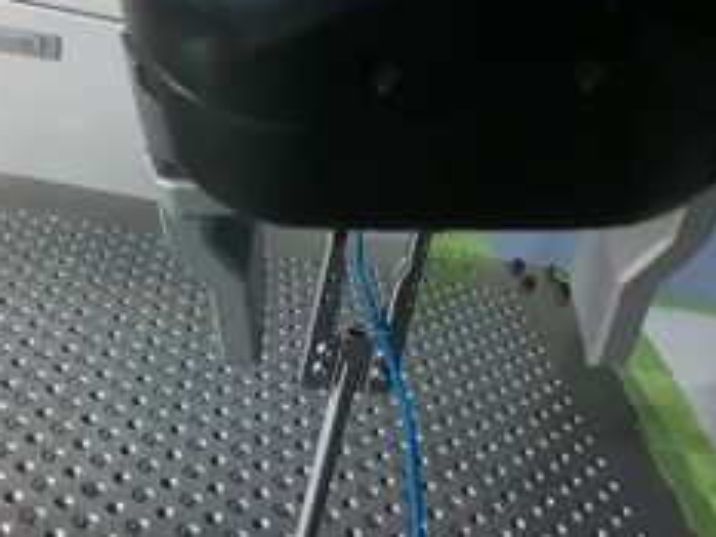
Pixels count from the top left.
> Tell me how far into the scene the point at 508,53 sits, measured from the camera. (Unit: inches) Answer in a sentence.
The camera is separated from the point at 508,53 by 3.1 in.
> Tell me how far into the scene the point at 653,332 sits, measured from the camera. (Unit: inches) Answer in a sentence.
The camera is separated from the point at 653,332 by 27.0 in.
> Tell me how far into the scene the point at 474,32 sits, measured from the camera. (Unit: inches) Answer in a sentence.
The camera is separated from the point at 474,32 by 3.1 in.
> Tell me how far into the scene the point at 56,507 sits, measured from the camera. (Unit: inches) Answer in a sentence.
The camera is separated from the point at 56,507 by 14.8 in.
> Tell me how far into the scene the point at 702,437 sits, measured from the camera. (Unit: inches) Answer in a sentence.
The camera is separated from the point at 702,437 by 21.7 in.
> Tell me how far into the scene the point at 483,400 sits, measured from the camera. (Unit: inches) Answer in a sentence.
The camera is separated from the point at 483,400 by 21.1 in.
